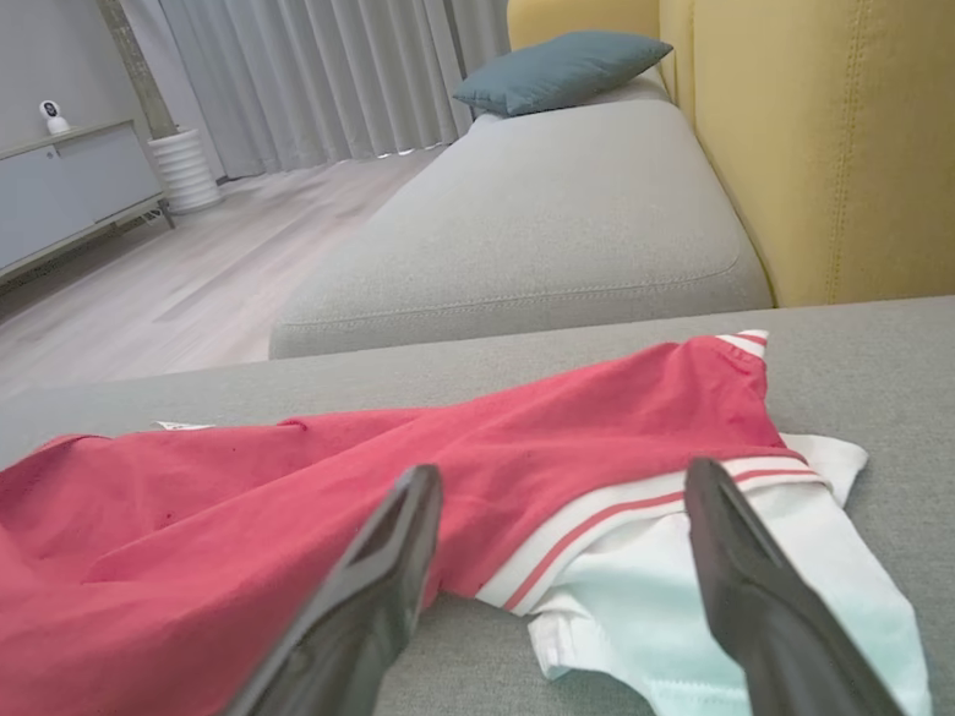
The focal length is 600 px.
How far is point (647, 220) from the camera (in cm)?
67.8
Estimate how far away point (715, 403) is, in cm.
27.6
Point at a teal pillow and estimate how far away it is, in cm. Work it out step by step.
Pixel: (556, 74)
Edge pixels: (467, 104), (656, 40)
Span in pixels = √((656 - 467)² + (104 - 40)²) = 200 px
True span ≈ 54.3 cm
Distance from the camera = focal length × true span / span in pixels = 600 × 54.3 / 200 = 162.9 cm
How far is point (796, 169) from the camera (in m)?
0.538
